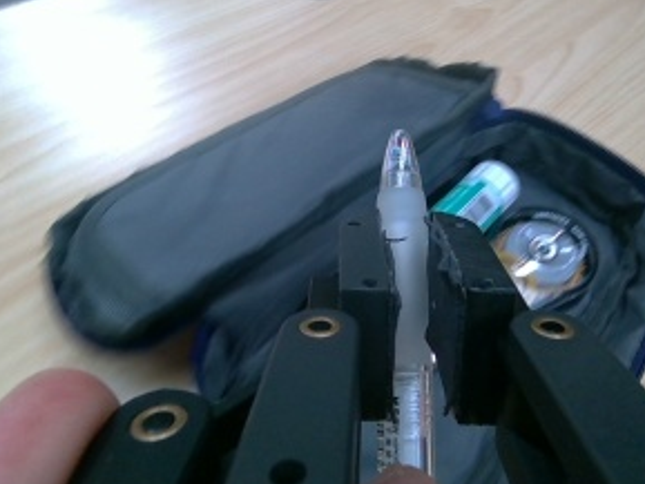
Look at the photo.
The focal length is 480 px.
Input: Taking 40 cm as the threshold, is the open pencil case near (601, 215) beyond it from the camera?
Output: No
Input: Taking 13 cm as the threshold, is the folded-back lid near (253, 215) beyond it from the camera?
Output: Yes
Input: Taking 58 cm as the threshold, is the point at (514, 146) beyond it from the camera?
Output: No
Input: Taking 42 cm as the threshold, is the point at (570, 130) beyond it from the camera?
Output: No
